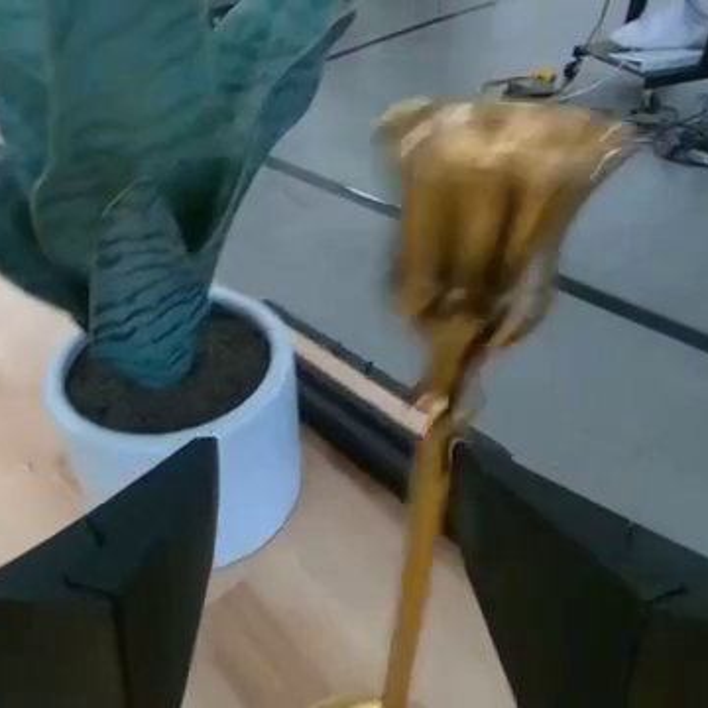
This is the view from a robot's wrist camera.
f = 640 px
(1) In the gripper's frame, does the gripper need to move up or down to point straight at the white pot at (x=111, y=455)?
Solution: down
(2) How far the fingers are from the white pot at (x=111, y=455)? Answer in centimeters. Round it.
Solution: 13
